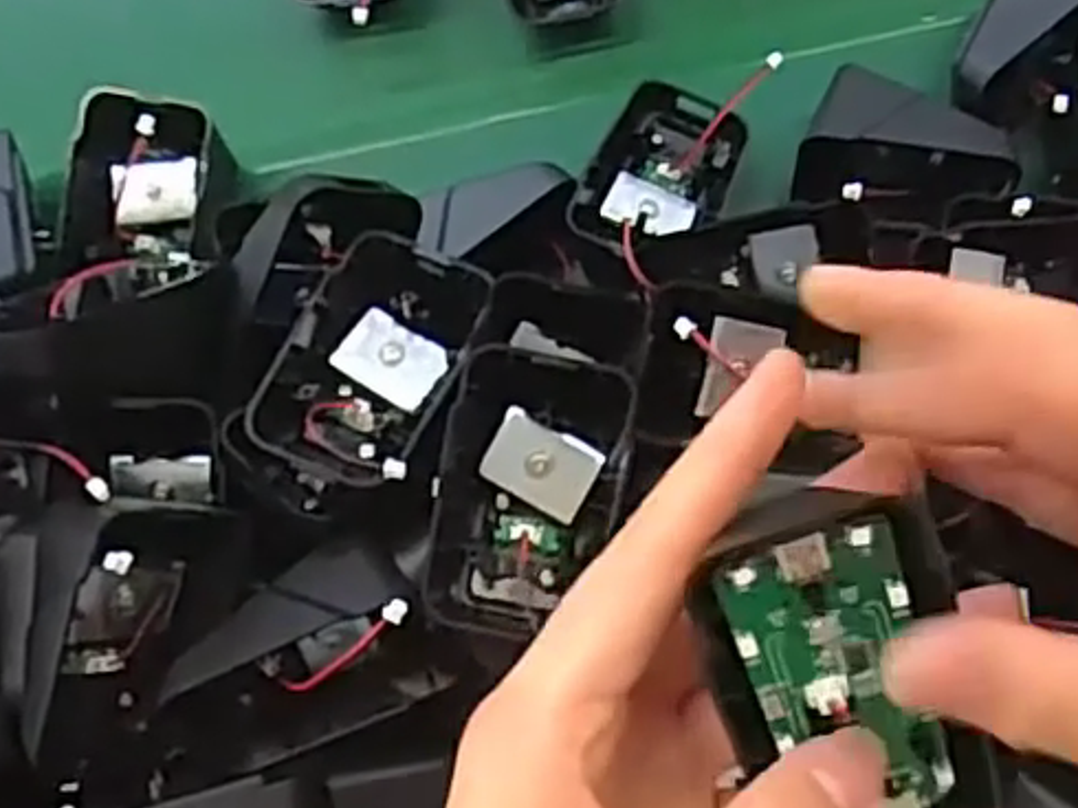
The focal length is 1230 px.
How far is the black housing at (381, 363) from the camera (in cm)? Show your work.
Endpoints: (436, 257), (317, 496)
True size ≈ 7.2 cm
Size in the image = sqrt((436 - 317)^2 + (496 - 257)^2) = 267 px
Distance from the camera = focal length * true size / size in the image = 1230 * 7.2 / 267 = 33.2 cm
